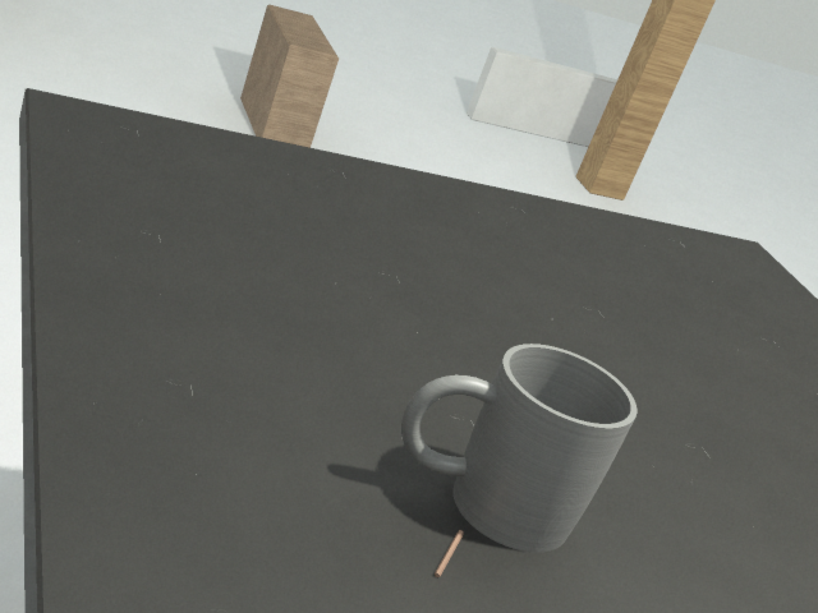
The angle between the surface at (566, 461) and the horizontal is 89 deg.
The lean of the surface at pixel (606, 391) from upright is 0 deg.
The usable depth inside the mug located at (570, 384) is 7.7 cm.
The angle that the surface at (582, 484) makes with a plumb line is 2 deg.
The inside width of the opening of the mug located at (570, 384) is 6.7 cm.
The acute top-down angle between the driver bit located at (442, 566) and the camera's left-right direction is 70 deg.
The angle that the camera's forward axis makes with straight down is 64 deg.
